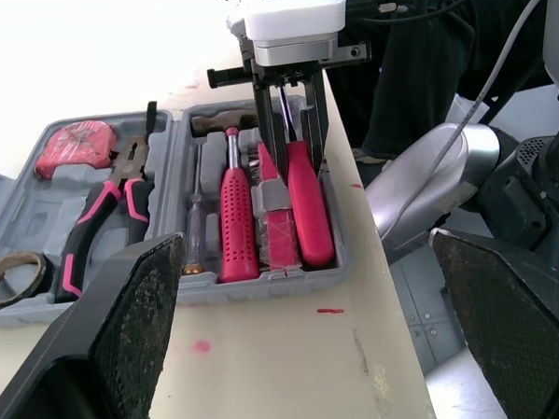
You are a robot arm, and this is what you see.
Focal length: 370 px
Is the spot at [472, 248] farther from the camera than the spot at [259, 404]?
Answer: No.
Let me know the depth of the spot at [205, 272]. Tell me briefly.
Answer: Close to 22.9 cm.
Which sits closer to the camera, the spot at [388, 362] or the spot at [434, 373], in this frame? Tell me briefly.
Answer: The spot at [388, 362].
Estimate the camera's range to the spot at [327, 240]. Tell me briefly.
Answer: It's roughly 23.3 cm from the lens.
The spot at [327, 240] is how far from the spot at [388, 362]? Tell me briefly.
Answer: Roughly 7.8 cm in a straight line.
